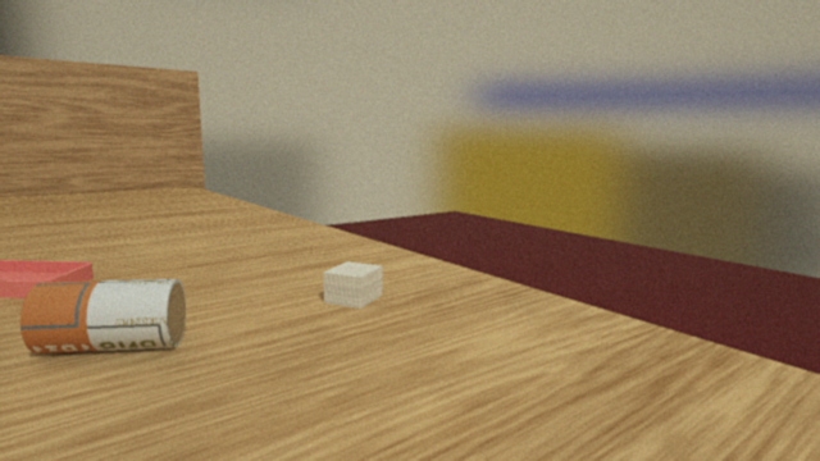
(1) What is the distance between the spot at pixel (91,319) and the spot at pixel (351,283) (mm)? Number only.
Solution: 134
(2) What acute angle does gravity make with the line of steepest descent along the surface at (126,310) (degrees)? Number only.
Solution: 26
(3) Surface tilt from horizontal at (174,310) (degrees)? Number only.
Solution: 90
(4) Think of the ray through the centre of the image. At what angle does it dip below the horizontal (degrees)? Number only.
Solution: 11
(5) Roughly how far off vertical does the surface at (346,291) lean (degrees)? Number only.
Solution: 0
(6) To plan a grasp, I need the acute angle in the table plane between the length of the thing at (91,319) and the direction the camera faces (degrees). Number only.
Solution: 81
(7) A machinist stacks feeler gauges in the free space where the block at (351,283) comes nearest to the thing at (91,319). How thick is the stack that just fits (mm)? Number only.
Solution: 81
